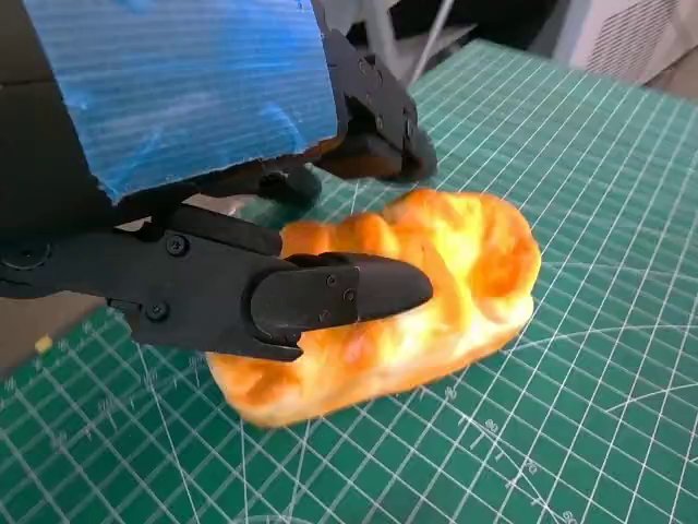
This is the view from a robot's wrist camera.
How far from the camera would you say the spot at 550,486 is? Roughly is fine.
12 cm
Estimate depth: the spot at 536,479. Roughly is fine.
12 cm
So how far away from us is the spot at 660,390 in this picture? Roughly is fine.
13 cm
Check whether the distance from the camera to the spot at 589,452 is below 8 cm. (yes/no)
no
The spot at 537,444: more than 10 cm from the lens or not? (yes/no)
yes
